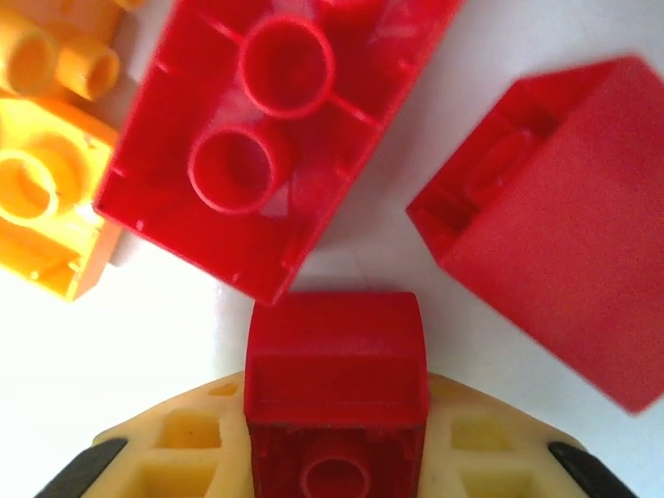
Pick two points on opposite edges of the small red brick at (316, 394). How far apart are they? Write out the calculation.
True span ~ 3.1 cm
Edges: (244, 394), (429, 394)
Span in pixels = 429 - 244 = 185 px
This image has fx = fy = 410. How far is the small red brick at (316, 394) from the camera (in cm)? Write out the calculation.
Depth = focal length * true span / span in pixels = 410 * 3.1 / 185 = 6.9 cm
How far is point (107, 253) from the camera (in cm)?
8.1
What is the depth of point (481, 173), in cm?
6.8
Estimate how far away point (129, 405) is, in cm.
9.9
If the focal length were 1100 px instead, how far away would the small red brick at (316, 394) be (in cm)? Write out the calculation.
Depth = focal length * true span / span in pixels = 1100 * 3.1 / 185 = 18.4 cm
